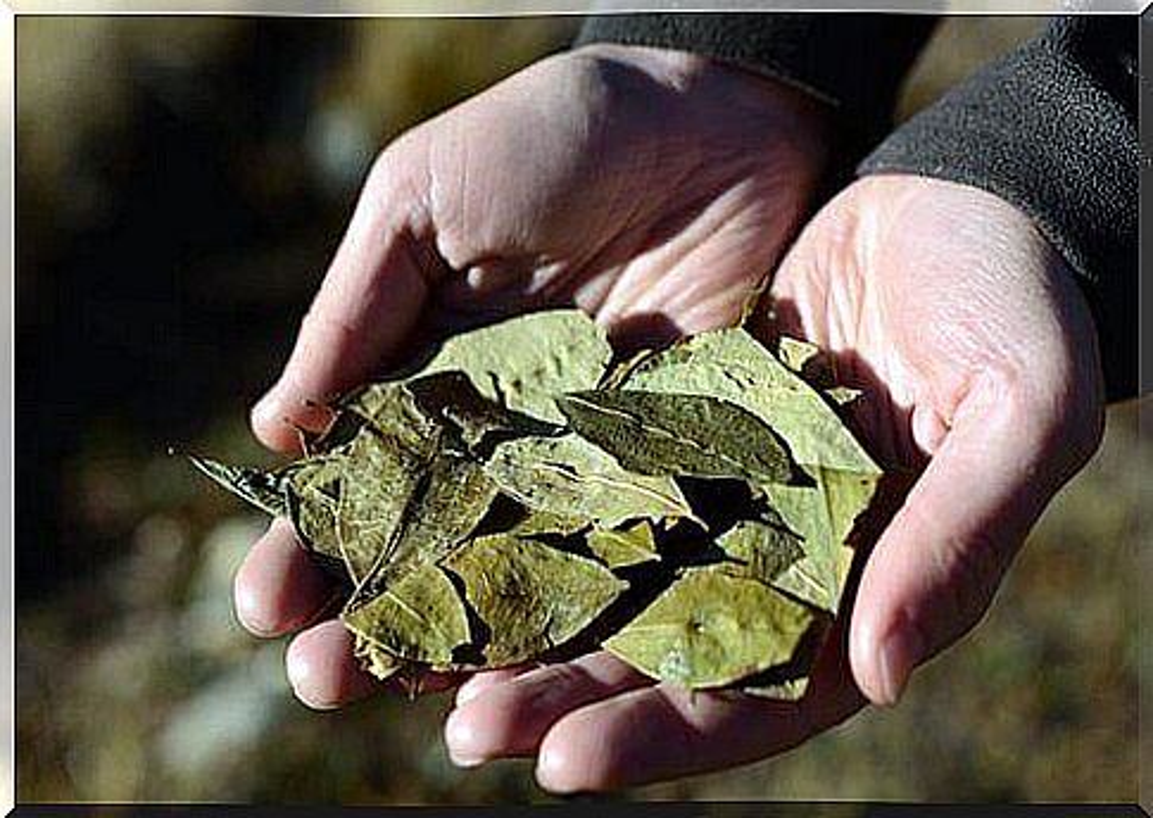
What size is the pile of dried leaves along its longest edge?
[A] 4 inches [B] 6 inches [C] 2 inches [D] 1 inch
B
